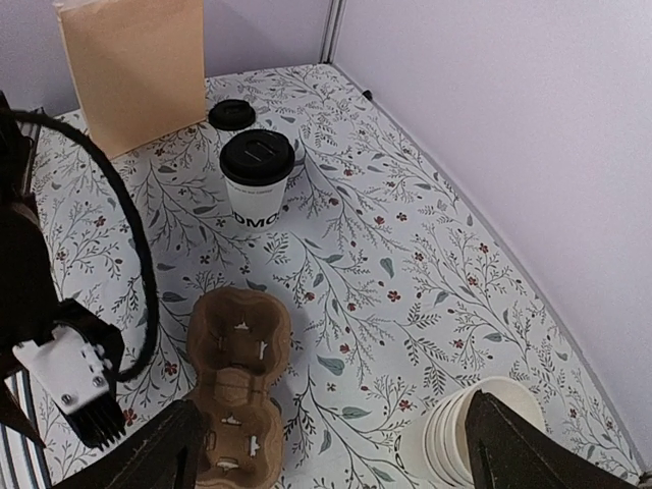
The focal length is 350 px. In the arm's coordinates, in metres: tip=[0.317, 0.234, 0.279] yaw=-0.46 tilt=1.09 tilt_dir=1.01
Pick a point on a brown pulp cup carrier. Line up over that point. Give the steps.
Brown pulp cup carrier: at (238, 330)
Where the gripper would land: (284, 451)
Offset right in the picture: about -0.056 m
Offset up in the picture: about 0.132 m
Picture right, in the arm's axes = (cos(yaw), sin(yaw)) = (cos(-0.46), sin(-0.46)) = (0.896, -0.444)
Picture up, in the arm's axes = (-sin(yaw), cos(yaw)) = (0.444, 0.896)
Move = offset right * picture right + offset up * picture up = -0.056 * (0.896, -0.444) + 0.132 * (0.444, 0.896) = (0.008, 0.143) m
New position = tip + move = (0.317, 0.234) + (0.008, 0.143) = (0.325, 0.377) m
Length of the move = sqrt(0.008^2 + 0.143^2) = 0.143 m
Already lined up (within 0.02 m)? 0.143 >= 0.02, so no
